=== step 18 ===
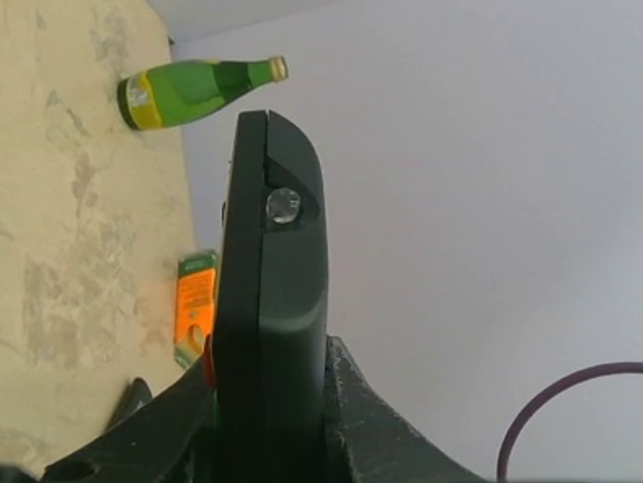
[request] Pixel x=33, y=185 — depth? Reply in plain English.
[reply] That's 0.500 m.
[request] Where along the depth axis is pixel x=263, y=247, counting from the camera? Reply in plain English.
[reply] Around 0.081 m.
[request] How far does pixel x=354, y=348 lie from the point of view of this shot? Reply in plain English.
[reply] Somewhere near 0.841 m.
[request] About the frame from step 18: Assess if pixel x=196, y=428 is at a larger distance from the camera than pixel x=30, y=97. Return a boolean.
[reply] false
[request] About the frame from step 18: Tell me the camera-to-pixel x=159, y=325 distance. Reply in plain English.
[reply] The depth is 0.687 m.
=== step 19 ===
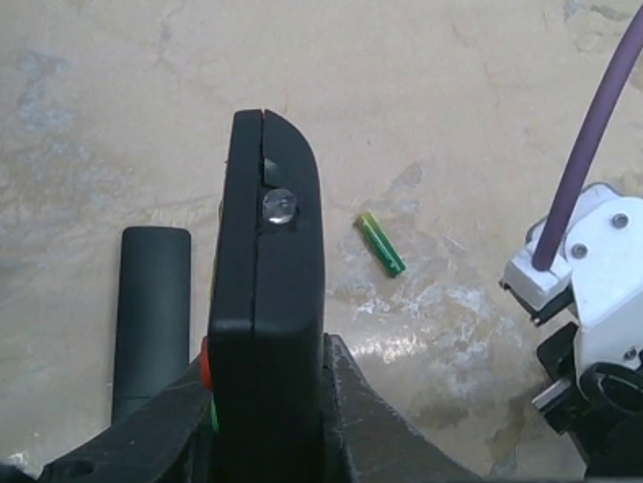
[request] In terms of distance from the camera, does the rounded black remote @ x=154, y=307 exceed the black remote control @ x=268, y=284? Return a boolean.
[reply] true
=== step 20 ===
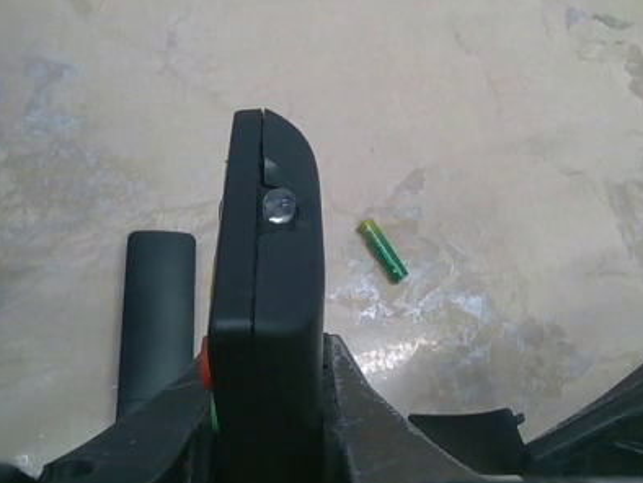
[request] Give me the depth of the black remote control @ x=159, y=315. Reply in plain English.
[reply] Around 0.336 m.
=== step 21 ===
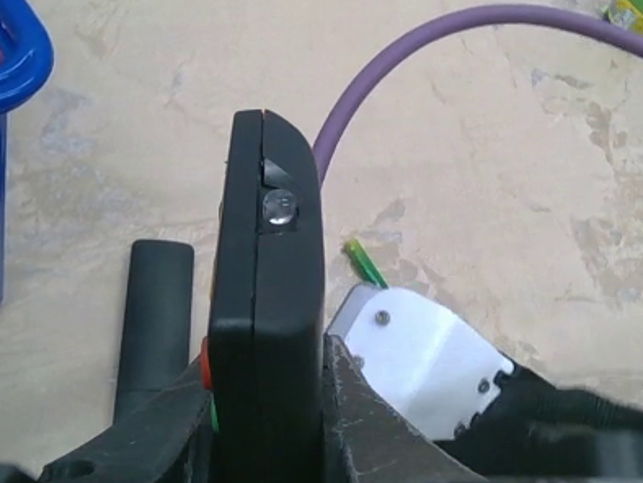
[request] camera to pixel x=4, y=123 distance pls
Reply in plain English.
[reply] It's about 0.216 m away.
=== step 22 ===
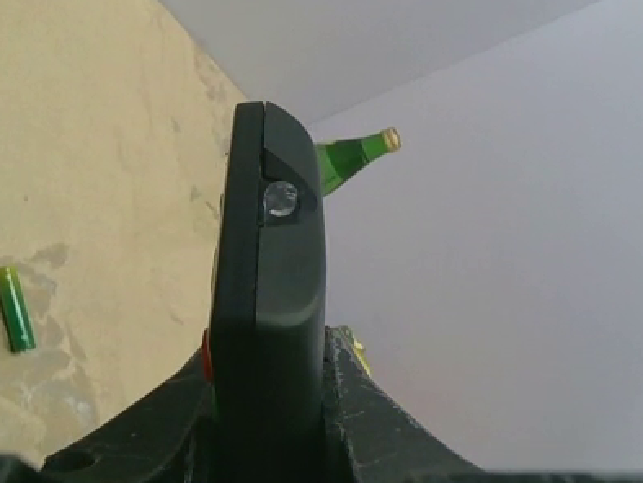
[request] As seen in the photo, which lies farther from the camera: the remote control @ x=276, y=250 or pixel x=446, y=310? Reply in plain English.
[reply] Pixel x=446, y=310 is further.
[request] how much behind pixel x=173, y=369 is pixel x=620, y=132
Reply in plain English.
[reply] Estimated 0.410 m.
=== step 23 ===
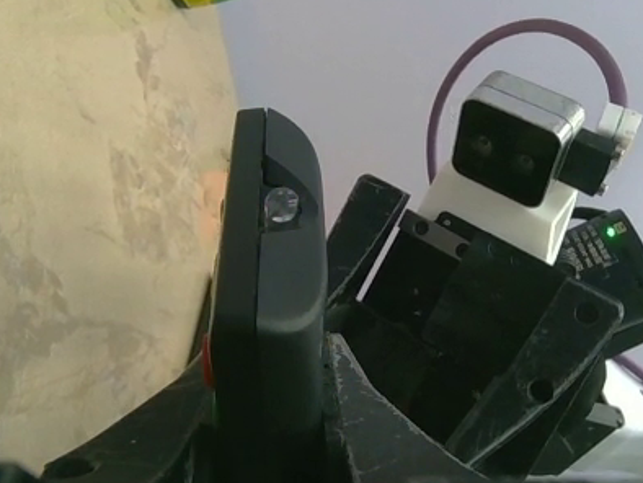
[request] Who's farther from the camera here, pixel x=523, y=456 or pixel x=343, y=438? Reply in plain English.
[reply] That's pixel x=523, y=456.
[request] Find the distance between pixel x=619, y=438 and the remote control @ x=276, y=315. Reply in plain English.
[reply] 0.363 m
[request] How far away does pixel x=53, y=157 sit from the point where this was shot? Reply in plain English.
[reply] Depth: 0.363 m.
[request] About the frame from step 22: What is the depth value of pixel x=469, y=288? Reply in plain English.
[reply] Looks like 0.864 m.
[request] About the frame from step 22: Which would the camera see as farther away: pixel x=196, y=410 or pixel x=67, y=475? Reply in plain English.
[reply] Pixel x=196, y=410, by depth.
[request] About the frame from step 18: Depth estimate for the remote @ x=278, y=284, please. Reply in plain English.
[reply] I'd estimate 0.077 m.
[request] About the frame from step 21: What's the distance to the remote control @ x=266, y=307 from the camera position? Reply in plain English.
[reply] Somewhere near 0.072 m.
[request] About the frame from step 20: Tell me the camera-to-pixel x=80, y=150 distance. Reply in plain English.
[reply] Roughly 0.377 m.
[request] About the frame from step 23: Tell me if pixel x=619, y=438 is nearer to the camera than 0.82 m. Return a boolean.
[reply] true
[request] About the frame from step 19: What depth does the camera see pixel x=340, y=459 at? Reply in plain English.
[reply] Around 0.077 m.
